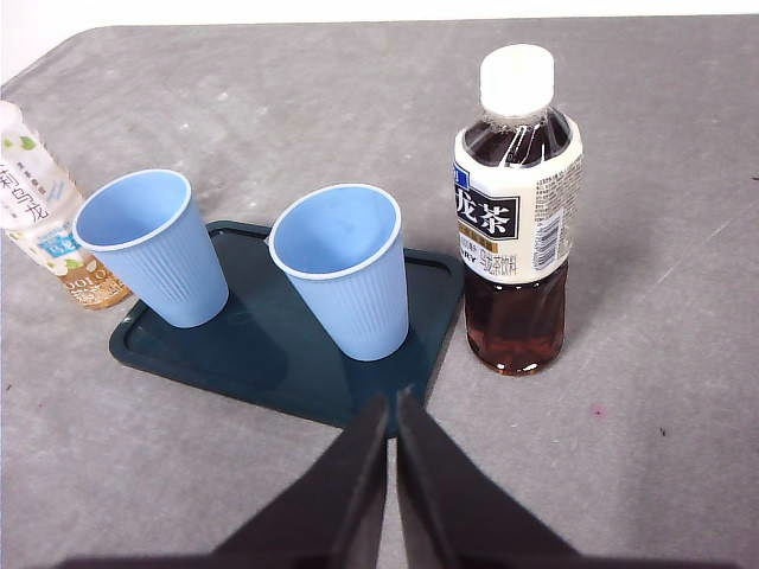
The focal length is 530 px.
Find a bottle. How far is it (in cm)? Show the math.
Location: (517, 166)
Opposite edges: (457, 209), (574, 209)
Size in pixels = 574 − 457 = 117 px
Real size ≈ 5.7 cm
Distance = focal length × real size / size in pixels = 530 × 5.7 / 117 = 25.8 cm
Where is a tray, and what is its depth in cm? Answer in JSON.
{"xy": [265, 352], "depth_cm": 40.6}
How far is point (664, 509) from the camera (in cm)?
29.3
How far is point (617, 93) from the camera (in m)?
0.541
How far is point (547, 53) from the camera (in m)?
0.231
